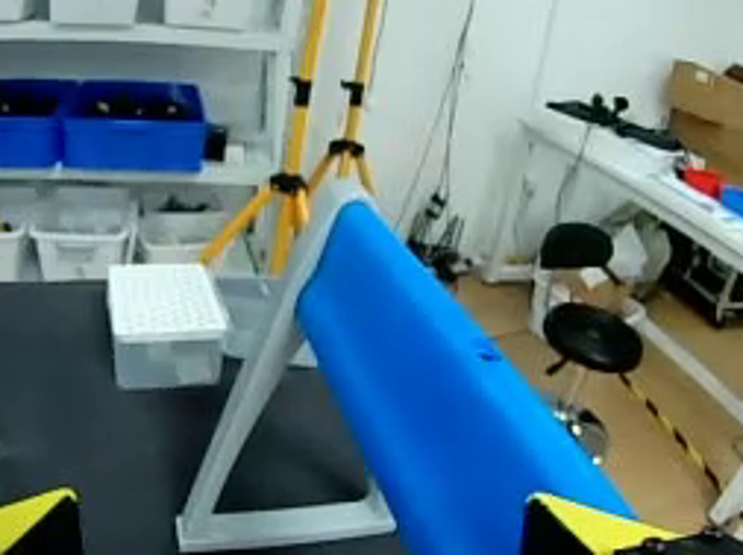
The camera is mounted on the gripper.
<question>If each half of the frame held a separate inventory, which half's inventory, left or right, would be missing the white tip box at (168, 318)?</question>
<answer>right</answer>
<question>If I pad the canvas so the white tip box at (168, 318) ends up centred, which side needs the extra padding, right or left?</question>
<answer>left</answer>
